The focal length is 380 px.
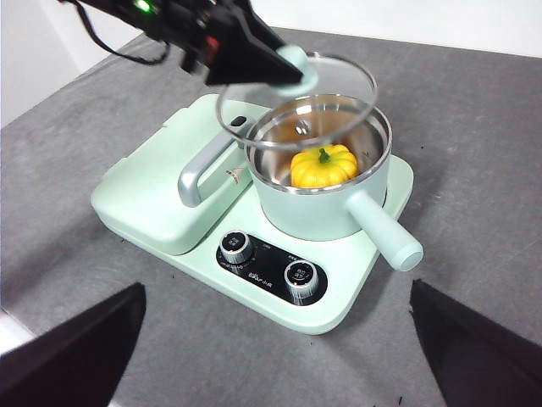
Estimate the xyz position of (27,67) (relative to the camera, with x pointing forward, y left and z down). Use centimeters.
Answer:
(132.5, 86.7, -46.7)

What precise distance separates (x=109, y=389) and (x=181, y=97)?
728 mm

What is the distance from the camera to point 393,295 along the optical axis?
42.5cm

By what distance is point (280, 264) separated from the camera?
405 mm

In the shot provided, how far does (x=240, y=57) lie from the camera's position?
1.101ft

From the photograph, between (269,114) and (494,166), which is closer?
(269,114)

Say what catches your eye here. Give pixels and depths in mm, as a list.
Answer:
- grey counter (475, 127): 572 mm
- pumpkin (323, 165): 423 mm

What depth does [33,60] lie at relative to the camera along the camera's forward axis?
52.38 inches

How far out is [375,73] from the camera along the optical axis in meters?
0.706

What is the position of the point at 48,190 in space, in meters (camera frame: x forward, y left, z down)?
(0.641, 0.382, -0.020)

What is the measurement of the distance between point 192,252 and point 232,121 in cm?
16.8

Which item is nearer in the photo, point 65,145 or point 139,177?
point 139,177

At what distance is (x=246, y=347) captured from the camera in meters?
0.414

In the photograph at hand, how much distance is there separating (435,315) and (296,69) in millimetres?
295

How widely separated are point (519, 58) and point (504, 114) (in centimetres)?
15.9

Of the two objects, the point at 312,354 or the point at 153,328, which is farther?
the point at 153,328

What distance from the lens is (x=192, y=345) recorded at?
42.5 centimetres

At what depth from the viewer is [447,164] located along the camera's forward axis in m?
0.533
